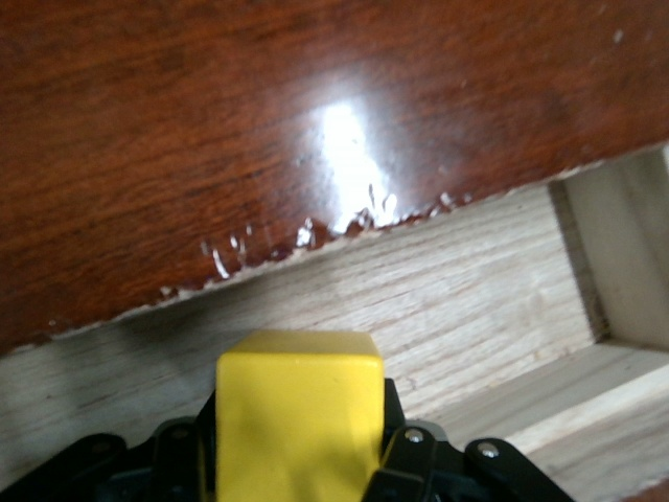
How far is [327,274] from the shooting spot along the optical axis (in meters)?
0.174

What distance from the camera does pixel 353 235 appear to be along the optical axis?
0.294 ft

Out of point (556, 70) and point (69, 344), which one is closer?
point (556, 70)

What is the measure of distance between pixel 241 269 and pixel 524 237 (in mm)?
152

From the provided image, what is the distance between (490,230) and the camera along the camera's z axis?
188mm

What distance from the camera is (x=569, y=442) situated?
145mm

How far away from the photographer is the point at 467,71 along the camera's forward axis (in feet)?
0.316

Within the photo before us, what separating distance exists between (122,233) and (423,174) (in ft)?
0.217

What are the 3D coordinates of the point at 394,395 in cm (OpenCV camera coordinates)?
(2.0, 4.9, 13.9)

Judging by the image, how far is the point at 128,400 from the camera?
6.28 inches

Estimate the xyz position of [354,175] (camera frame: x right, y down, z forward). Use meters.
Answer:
(0.004, -0.017, 0.090)

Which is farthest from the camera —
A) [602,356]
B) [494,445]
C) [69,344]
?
[602,356]

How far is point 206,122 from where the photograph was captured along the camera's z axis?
8.6cm

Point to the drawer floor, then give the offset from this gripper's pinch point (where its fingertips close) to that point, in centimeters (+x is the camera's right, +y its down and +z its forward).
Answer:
(470,304), offset (7.2, -3.6, 2.1)

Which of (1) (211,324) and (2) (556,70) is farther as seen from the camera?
(1) (211,324)

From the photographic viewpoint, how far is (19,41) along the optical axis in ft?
0.266

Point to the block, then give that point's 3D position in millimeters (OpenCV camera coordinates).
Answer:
(298, 409), at (-11, 45, 116)

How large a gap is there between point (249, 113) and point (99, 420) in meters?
0.140
